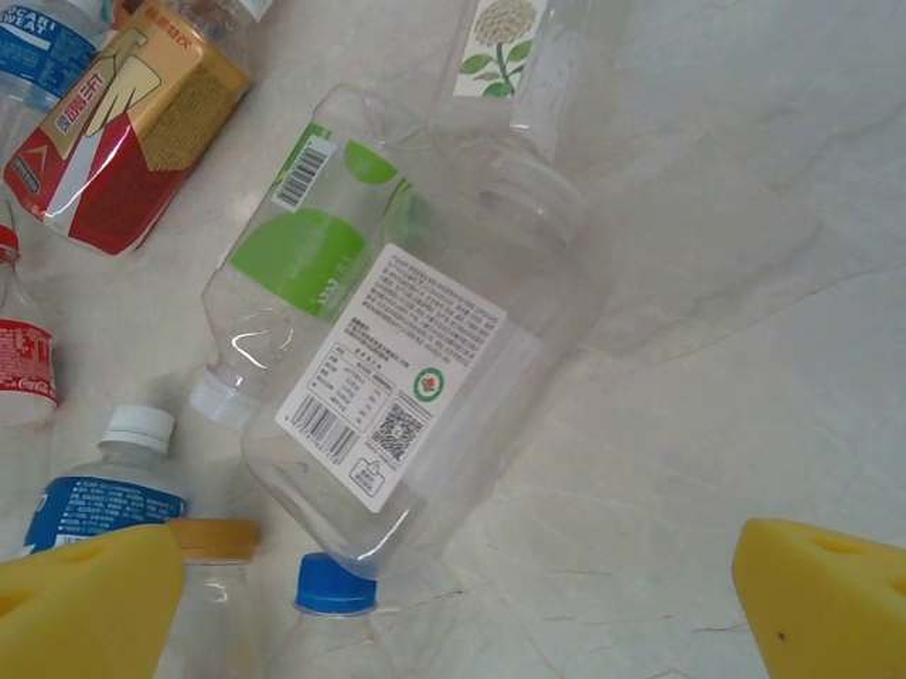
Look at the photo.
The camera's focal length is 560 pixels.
Q: How much more must the gripper move forward for its fingers to be level with the blue-capped bottle at (51, 38) (m)?
A: Roughly 0.343 meters
Q: How much more must the gripper move forward for its fingers to be level with the white label at (411, 335) (m)?
A: Roughly 0.120 meters
Q: Tell me the horizontal and vertical moves to align the end effector with the blue-capped bottle at (51, 38). I need it in m.
A: 0.262 meters to the left and 0.091 meters up
